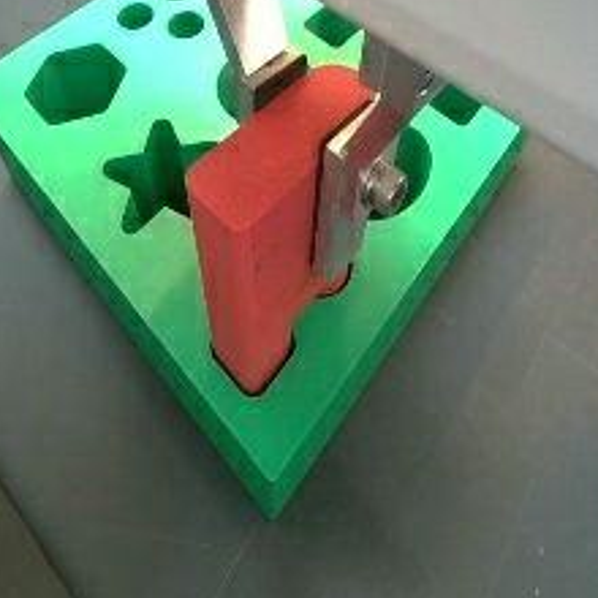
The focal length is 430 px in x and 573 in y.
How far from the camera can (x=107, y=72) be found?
240 millimetres

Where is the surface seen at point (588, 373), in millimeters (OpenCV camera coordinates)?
(146, 28, 222)

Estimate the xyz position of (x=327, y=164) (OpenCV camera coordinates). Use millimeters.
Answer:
(7, -26, 112)

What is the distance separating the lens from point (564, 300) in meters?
0.241

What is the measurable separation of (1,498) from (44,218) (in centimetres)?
11.7

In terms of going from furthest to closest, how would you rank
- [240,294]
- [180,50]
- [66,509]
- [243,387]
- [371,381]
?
[180,50] → [371,381] → [66,509] → [243,387] → [240,294]

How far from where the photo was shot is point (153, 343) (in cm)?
17.2

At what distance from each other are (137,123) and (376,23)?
0.168 m

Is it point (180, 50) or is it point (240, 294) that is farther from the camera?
point (180, 50)

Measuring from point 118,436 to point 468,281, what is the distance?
193 millimetres

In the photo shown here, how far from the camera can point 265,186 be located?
11.0cm

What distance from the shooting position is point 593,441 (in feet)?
0.679

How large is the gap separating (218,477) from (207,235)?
0.345 feet

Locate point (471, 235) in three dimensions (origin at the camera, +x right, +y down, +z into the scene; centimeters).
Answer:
(10.1, -2.8, 25.5)

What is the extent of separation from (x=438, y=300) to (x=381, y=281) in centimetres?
7.5

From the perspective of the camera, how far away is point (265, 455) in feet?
0.456

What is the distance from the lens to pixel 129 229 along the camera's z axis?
19.0 centimetres

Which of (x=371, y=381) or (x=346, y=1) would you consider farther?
(x=371, y=381)

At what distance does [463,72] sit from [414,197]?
16.3 centimetres

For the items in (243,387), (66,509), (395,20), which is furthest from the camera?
(66,509)

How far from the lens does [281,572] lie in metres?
0.174

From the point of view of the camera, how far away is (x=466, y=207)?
0.650 feet

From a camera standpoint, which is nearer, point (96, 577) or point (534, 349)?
point (96, 577)
